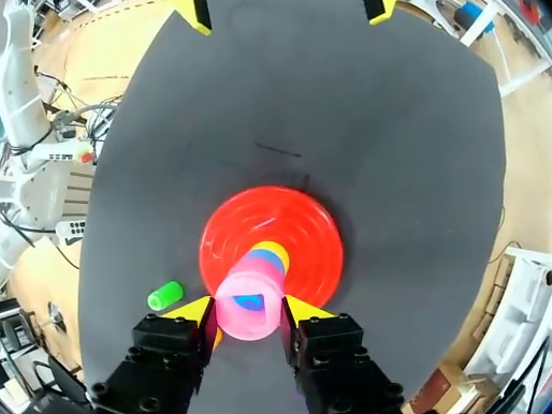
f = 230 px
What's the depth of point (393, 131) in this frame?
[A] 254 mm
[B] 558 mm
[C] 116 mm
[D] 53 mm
[A] 254 mm

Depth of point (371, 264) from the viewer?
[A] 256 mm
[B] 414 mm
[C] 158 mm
[A] 256 mm

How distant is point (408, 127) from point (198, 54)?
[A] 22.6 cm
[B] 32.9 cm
[B] 32.9 cm

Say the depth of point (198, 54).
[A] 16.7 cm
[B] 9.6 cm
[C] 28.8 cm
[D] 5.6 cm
[C] 28.8 cm

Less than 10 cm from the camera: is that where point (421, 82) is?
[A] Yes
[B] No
[B] No

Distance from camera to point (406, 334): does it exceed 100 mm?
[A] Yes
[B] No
[A] Yes

